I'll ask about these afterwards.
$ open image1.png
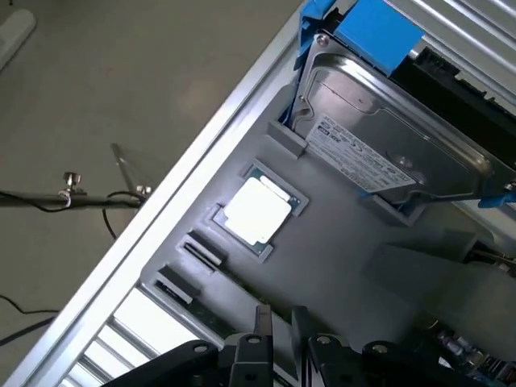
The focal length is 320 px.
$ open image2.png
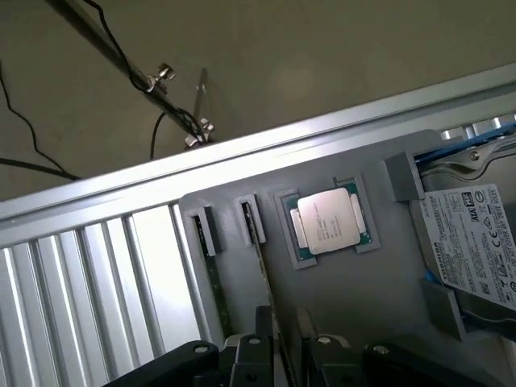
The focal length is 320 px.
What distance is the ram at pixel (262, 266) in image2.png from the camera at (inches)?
8.6 in
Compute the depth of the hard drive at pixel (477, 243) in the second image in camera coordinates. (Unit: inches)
6.4 in
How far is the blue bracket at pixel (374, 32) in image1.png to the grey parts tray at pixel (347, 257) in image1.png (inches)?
7.3 in
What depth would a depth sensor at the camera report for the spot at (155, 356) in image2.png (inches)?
9.8 in
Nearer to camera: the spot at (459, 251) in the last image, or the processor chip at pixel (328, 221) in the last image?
The spot at (459, 251) in the last image
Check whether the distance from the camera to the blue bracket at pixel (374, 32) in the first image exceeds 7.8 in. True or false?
False
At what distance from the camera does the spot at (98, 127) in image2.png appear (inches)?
44.8 in
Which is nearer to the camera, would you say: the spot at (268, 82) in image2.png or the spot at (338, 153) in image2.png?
The spot at (338, 153) in image2.png
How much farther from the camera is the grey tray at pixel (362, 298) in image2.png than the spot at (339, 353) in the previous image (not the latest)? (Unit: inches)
5.4 in
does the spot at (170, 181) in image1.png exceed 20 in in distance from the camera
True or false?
False
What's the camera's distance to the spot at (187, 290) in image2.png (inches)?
9.9 in
